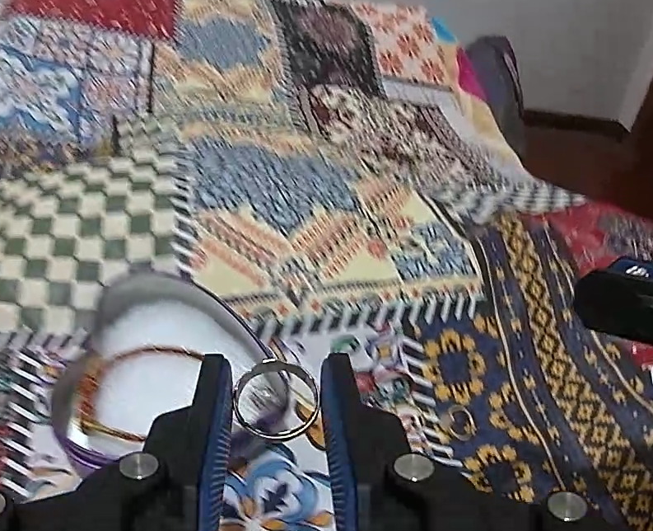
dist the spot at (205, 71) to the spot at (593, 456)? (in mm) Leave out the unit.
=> 570
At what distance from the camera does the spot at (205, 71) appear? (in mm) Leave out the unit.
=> 580
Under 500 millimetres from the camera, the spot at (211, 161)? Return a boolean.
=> true
